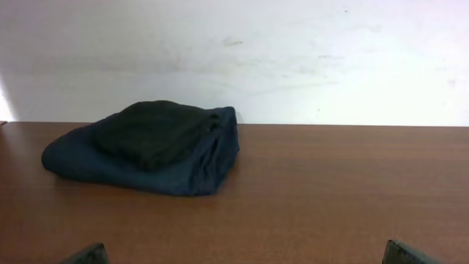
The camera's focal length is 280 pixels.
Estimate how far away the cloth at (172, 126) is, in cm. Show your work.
Real size ~ 18.3 cm
Opposite edges: (104, 151), (211, 112)
Size in the image = sqrt((211 - 104)**2 + (151 - 112)**2) = 114 px
Depth = focal length * real size / size in the image = 280 * 18.3 / 114 = 44.9 cm
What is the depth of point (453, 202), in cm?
39.1
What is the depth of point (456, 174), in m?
0.452
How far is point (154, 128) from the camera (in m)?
0.452
